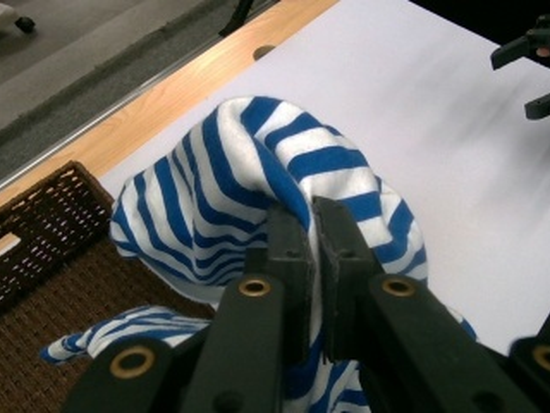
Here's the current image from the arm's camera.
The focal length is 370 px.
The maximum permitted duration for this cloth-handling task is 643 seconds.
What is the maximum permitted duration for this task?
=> 643 seconds
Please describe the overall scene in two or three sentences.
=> A black robotic gripper holds a piece of blue and white cloth over a wooden table with a white surface covering. A dark brown woven basket stands at the left, and part of another black gripper-like device is visible at the upper right. A grey floor can be seen beyond the edge of the table.
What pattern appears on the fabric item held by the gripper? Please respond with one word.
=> Striped
Of the two, the spot at (21, 36) and the spot at (296, 24), which one is farther back?
=> Looks like the spot at (21, 36).
From this vantage point, how far off is the striped shirt located at (246, 188)?
=> Maybe 11 cm.
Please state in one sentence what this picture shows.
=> A black gripper is grasping a blue and white fabric item above a table, beside a brown woven basket.
